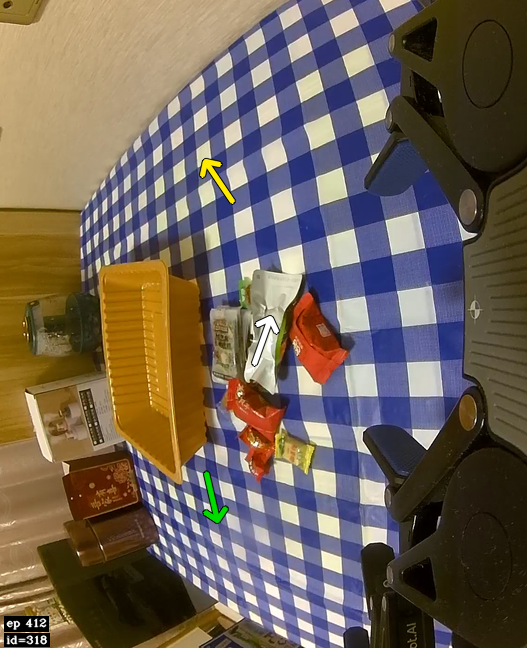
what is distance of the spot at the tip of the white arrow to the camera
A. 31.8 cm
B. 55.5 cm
A
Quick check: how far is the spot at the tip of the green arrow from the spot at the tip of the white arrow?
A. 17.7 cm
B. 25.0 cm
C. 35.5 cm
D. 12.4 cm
C
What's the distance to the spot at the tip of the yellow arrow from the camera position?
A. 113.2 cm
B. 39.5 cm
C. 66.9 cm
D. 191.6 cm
B
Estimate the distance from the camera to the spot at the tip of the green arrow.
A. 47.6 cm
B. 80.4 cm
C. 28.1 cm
A
